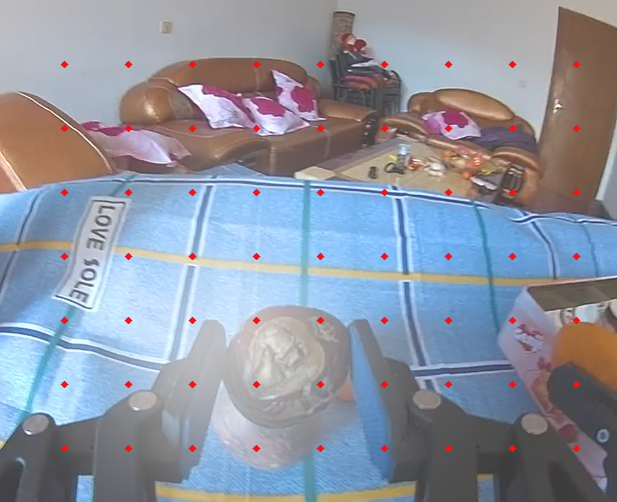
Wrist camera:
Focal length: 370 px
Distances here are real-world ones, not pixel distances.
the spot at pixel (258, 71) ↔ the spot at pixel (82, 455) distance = 3.04 meters
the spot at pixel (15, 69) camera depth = 1.33 meters
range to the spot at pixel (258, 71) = 2.69 meters
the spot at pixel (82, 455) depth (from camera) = 0.06 meters
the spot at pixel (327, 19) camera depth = 3.67 meters
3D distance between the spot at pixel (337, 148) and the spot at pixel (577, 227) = 2.55 meters
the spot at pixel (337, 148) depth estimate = 2.76 meters
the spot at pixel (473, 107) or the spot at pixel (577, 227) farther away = The spot at pixel (473, 107)
